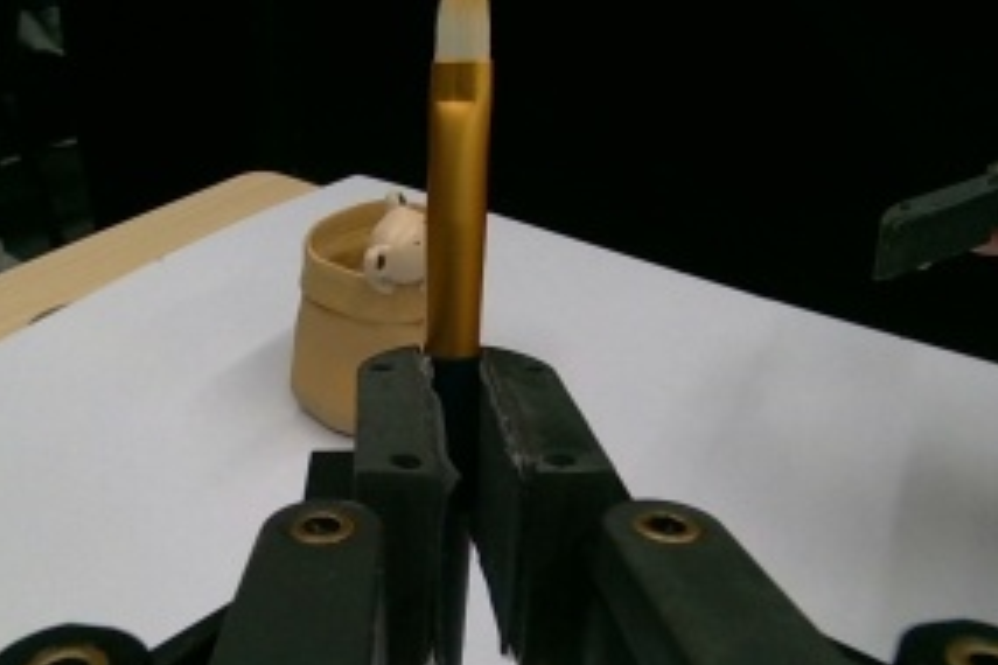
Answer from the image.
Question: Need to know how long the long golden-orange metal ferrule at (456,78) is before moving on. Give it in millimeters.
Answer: 33 millimeters.

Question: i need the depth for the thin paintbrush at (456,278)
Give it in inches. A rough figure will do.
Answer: 4 inches.

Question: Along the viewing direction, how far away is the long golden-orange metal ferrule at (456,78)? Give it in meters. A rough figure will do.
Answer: 0.08 meters.

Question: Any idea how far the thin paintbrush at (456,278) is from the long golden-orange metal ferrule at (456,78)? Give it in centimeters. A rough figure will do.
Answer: 2 centimeters.

